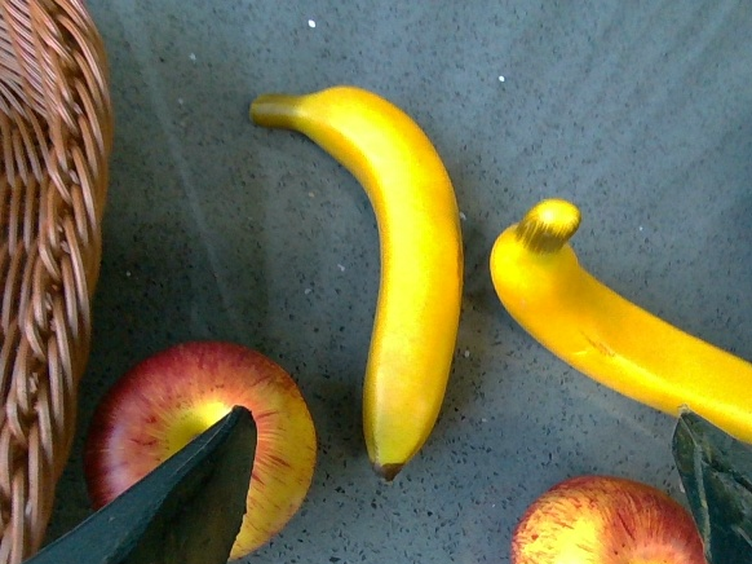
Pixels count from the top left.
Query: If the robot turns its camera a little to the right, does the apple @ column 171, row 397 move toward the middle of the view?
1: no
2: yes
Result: 1
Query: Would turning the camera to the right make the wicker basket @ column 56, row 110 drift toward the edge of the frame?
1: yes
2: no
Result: 1
